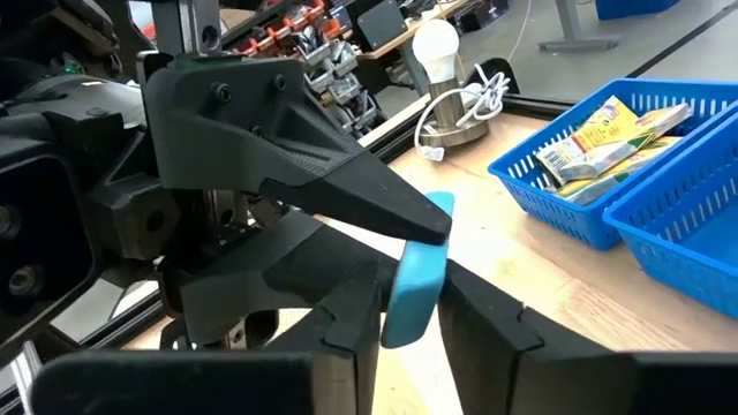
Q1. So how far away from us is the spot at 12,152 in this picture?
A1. 3.5 inches

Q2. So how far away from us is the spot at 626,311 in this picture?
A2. 9.1 inches

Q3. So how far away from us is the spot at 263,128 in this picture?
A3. 4.5 inches

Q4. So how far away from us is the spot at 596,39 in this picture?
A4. 100.6 inches

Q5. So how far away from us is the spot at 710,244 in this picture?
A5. 9.2 inches

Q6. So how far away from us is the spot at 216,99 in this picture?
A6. 3.8 inches

